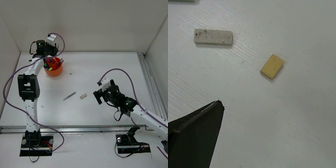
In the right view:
Query: how far left or right do the fingers have to go to be in line with the beige eraser near <213, 36>
Roughly is fine.
Result: 97 millimeters left
Query: Right or left: which way to slide the gripper toward the yellow eraser near <272, 66>?
Result: Left
Query: What forward distance along the gripper's axis separates the fingertips from the yellow eraser near <272, 66>? Roughly is fine.
Result: 123 millimeters
Query: How much further along its pointing direction must the tool tip go to reach the level of the beige eraser near <213, 36>? Roughly is fine.
Result: 150 millimeters
